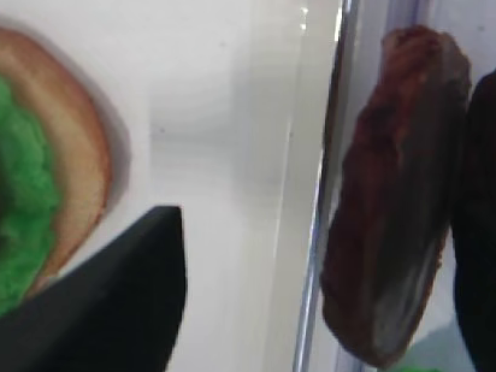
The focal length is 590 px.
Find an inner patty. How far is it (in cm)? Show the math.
Position in the image: (399, 261)
Opposite edges: (360, 360), (430, 29)
Size in the image = √((430 - 360)² + (360 - 29)²) = 338 px
Physical size ≈ 7.7 cm
Distance from the camera = focal length × physical size / size in the image = 590 × 7.7 / 338 = 13.4 cm
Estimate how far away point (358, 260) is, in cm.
12.1
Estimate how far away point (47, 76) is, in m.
0.173
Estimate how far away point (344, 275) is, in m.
0.124
